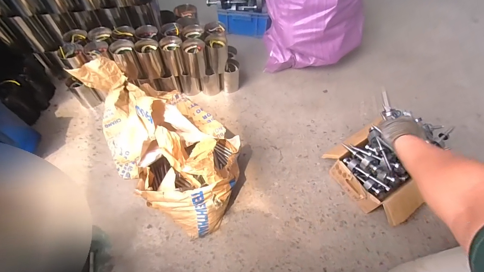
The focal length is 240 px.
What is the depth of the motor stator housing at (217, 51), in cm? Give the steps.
Edges: (214, 33), (220, 74)
Real size ≈ 17.4 cm
Apparent size = √((220 - 214)² + (74 - 33)²) = 41 px
Distance = focal length × real size / apparent size = 240 × 17.4 / 41 = 101.9 cm
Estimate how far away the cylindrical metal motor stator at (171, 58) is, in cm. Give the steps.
Edges: (171, 35), (175, 76)
Real size ≈ 17.3 cm
Apparent size = √((175 - 171)² + (76 - 35)²) = 41 px
Distance = focal length × real size / apparent size = 240 × 17.3 / 41 = 101.3 cm
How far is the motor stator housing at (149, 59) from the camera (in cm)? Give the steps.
Edges: (144, 38), (154, 79)
Real size ≈ 17.3 cm
Apparent size = √((154 - 144)² + (79 - 38)²) = 42 px
Distance = focal length × real size / apparent size = 240 × 17.3 / 42 = 98.9 cm
